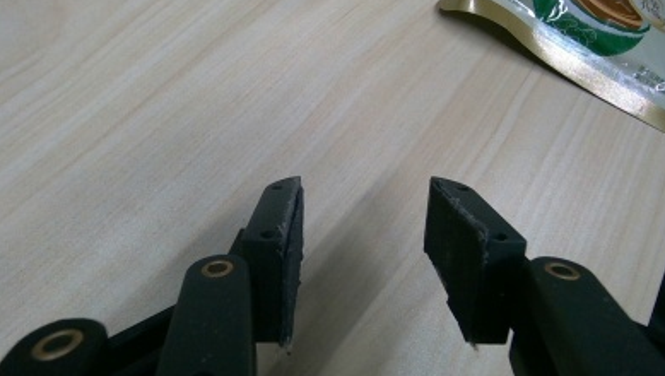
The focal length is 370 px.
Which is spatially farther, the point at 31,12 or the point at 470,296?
the point at 31,12

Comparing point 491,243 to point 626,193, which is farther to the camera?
point 626,193

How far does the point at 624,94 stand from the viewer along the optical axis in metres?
0.17

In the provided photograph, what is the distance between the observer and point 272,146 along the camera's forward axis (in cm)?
13.5

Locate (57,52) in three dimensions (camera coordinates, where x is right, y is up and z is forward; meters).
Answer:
(-0.099, 0.049, 0.133)

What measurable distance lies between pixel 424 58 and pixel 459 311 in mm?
115

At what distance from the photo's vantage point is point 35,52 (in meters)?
0.13

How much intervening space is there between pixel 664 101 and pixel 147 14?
22.8 centimetres

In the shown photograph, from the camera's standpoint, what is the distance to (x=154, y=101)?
133 millimetres

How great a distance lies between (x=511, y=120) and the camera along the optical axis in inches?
6.16

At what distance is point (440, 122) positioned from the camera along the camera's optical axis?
15.0 centimetres

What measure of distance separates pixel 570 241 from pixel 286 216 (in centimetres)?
11.9

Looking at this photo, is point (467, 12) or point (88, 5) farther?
point (467, 12)

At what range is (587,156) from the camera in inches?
6.17

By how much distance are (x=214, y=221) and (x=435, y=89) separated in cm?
10.3

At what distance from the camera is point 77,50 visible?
0.13 m

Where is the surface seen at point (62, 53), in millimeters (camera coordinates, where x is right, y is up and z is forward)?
(-98, 49, 133)
